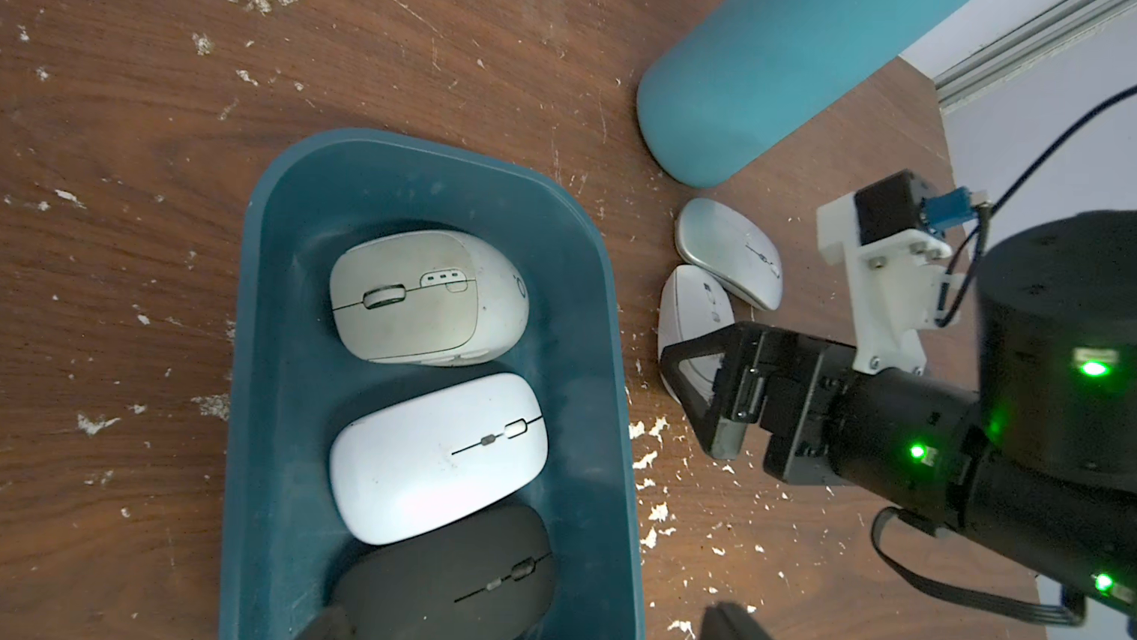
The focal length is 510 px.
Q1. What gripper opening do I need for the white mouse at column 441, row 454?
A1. 2.2 inches.

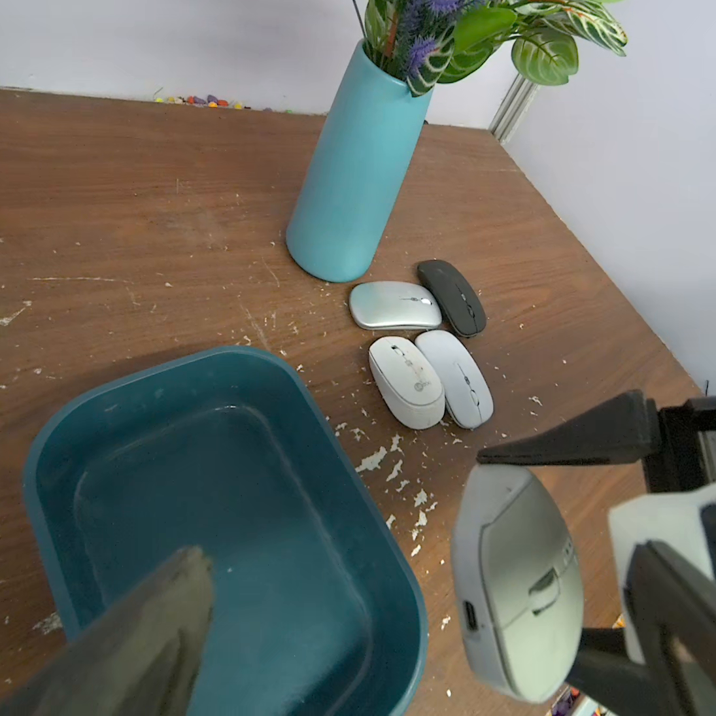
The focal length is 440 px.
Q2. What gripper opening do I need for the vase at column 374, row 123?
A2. 3.2 inches.

